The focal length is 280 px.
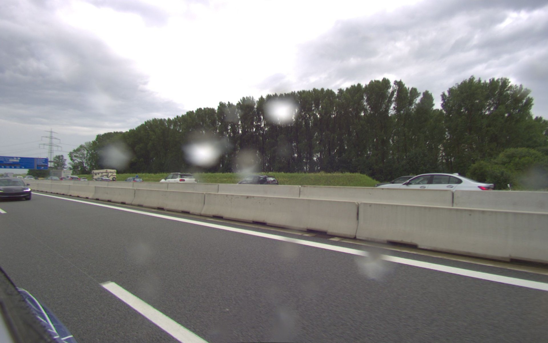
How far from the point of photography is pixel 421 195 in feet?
31.7

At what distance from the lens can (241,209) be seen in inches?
360

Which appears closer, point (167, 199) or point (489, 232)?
point (489, 232)

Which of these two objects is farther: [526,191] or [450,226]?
[526,191]

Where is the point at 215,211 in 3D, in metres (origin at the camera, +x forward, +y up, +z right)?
(9.94, -1.37, -1.88)

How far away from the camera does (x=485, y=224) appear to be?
5.01 m

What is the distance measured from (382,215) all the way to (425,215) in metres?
0.83

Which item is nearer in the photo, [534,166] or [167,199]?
[167,199]

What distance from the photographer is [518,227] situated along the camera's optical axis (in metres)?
4.72

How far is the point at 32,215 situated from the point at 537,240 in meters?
15.4

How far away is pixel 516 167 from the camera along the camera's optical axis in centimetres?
6013

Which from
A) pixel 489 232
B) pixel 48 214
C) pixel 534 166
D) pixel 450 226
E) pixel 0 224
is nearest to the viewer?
pixel 489 232

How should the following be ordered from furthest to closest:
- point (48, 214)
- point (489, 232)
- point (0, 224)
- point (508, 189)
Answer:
point (48, 214) → point (508, 189) → point (0, 224) → point (489, 232)

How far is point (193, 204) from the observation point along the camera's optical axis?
1103 cm

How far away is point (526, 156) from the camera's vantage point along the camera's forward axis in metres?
62.1

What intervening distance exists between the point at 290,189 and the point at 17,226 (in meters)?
9.94

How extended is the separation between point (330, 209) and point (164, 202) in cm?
816

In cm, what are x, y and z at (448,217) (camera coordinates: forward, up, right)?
(538, -86, 338)

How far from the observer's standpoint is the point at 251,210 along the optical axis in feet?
29.1

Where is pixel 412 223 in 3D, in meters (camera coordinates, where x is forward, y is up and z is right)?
(5.77, -1.05, 2.89)

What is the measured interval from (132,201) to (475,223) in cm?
1429

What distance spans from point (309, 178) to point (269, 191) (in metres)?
40.6

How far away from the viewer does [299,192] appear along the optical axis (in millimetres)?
13111
